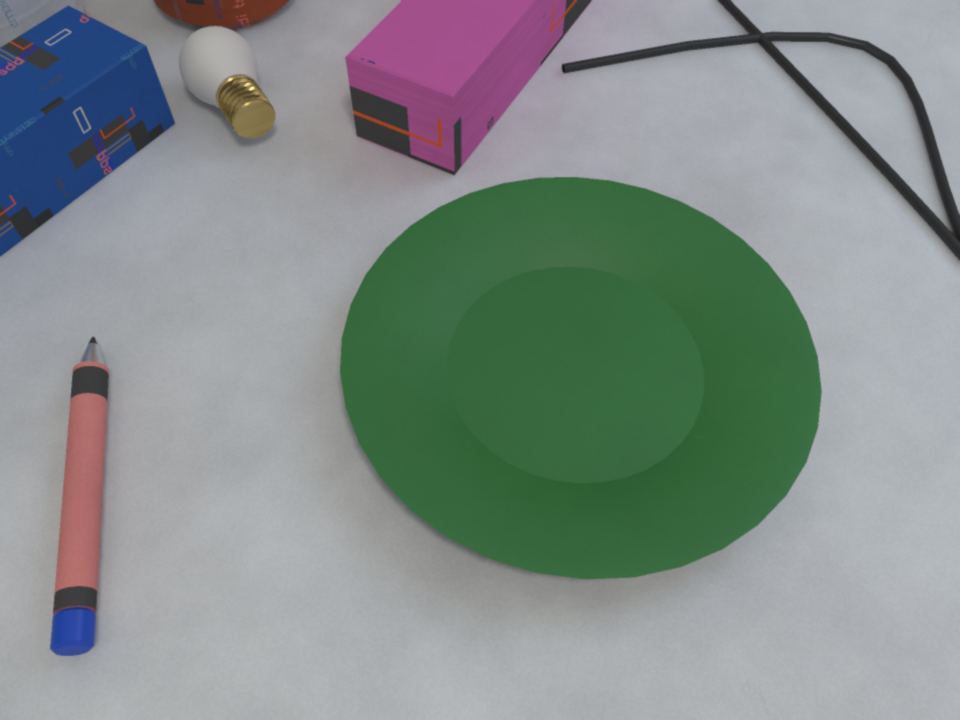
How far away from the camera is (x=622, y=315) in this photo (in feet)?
0.89

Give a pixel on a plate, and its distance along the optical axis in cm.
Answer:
(580, 378), 25.8 cm

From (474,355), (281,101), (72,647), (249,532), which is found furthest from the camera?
(281,101)

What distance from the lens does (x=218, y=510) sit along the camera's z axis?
237mm

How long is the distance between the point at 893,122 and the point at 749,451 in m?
0.18

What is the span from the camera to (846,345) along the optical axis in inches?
10.68

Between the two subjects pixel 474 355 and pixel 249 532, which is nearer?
pixel 249 532

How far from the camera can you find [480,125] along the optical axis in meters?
0.31

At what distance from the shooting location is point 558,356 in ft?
0.86

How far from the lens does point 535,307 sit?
0.27 meters

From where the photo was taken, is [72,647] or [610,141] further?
[610,141]

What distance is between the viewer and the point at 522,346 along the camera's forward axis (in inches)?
10.42

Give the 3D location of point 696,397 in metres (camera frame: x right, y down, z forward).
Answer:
(0.066, 0.011, 0.255)

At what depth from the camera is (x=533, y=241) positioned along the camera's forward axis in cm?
28.3

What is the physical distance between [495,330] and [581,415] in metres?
0.04

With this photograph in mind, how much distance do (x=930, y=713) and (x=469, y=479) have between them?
13.1 cm

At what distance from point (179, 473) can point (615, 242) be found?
157 millimetres

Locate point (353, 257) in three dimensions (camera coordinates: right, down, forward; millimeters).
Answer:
(-44, -35, 289)
